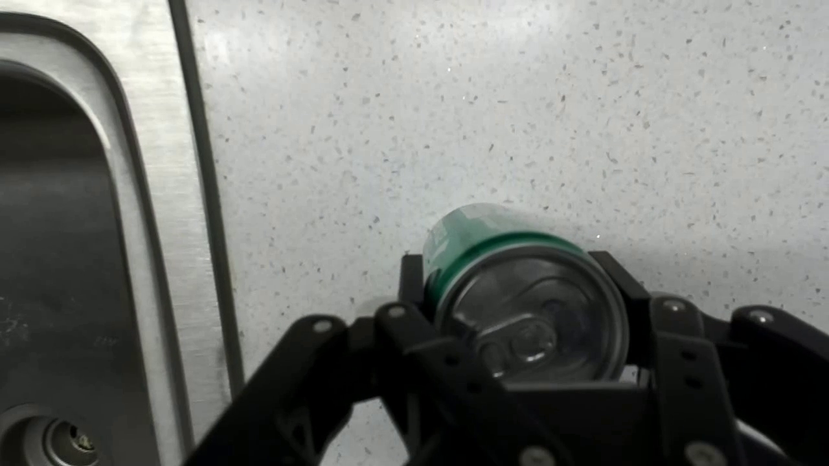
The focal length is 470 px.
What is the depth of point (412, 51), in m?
0.209
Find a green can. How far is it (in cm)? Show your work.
Location: (522, 295)
Edge pixels: (426, 294), (618, 291)
Apparent span = √((618 - 426)² + (294 - 291)²) = 192 px
True span ≈ 5.5 cm
Distance = focal length · true span / apparent span = 470 · 5.5 / 192 = 13.5 cm
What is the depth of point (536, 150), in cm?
21.8
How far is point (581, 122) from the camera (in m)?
0.216
